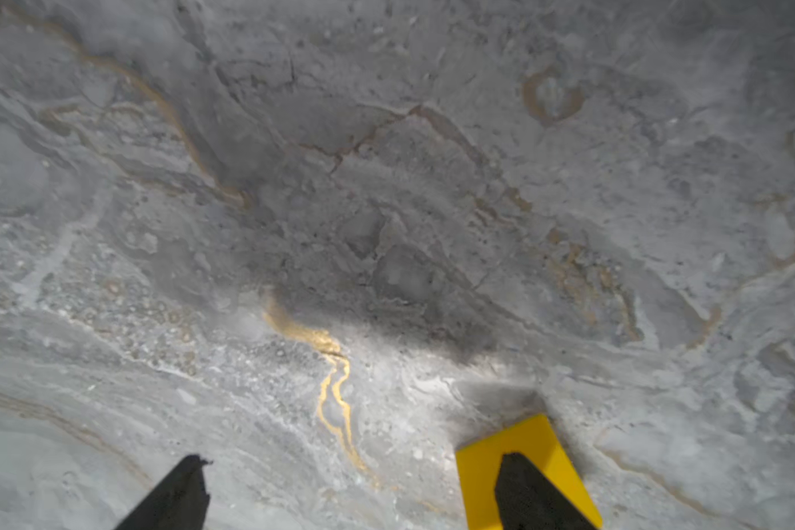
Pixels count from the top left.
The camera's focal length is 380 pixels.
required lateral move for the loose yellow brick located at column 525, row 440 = right
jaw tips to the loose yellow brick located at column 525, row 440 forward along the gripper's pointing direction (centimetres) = 2.0
